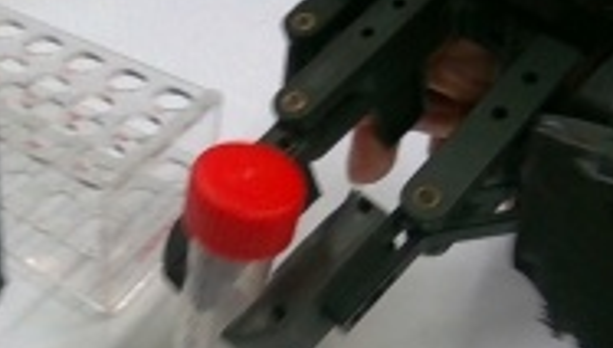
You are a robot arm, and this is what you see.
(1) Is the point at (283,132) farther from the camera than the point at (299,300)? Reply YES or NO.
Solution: YES
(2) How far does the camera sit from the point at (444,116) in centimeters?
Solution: 20.9 centimetres
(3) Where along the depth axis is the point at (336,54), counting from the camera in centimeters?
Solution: 16.9 centimetres
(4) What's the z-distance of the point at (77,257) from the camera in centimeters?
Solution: 30.6 centimetres
